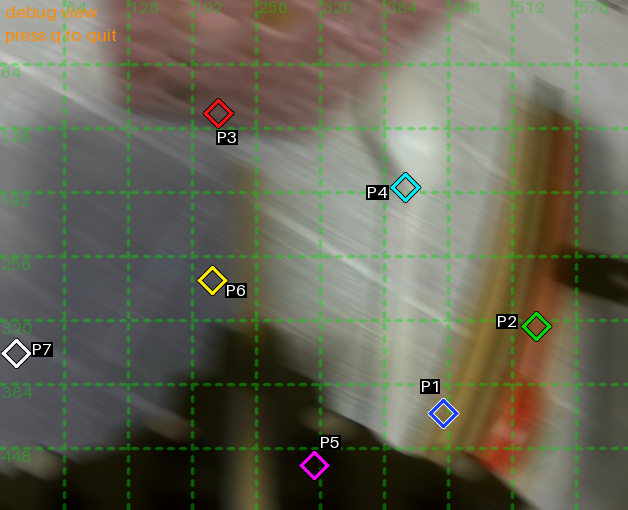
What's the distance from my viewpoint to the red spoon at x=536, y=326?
17.3 centimeters.

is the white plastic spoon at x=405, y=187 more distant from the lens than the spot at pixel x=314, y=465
Yep.

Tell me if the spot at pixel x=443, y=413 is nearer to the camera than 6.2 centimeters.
Nope.

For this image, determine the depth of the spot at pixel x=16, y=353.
9.8 centimeters.

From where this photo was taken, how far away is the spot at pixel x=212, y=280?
12.4 centimeters.

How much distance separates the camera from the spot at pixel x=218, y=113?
12.3 centimeters.

